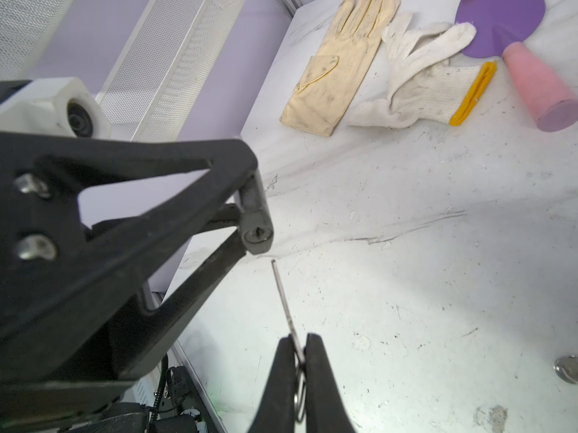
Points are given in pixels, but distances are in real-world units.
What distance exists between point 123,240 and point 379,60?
15.51 inches

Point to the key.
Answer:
(281, 288)

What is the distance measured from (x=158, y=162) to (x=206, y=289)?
50 mm

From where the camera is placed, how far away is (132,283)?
0.218 ft

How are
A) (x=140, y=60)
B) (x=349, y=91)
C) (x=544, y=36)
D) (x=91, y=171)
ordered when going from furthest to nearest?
(x=140, y=60), (x=349, y=91), (x=544, y=36), (x=91, y=171)

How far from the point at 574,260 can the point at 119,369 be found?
0.888ft

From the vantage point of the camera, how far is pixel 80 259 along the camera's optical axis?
59 millimetres

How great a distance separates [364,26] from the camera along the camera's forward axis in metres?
0.37

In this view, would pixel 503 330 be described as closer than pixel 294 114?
Yes

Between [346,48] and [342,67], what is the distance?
3.4 cm

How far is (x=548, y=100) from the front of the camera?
0.17 m

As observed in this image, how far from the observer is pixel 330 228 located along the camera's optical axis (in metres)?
0.30

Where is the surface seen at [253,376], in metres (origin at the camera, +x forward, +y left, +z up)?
(0.308, 0.043, -0.185)

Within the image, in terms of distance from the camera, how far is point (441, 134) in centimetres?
25.1

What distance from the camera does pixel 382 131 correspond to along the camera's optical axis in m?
0.30

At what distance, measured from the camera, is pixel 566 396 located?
149 mm

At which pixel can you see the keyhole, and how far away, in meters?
(255,235), 0.099 meters

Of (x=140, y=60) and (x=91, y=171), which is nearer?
(x=91, y=171)

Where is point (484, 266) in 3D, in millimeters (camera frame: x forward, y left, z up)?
(194, -161, -38)
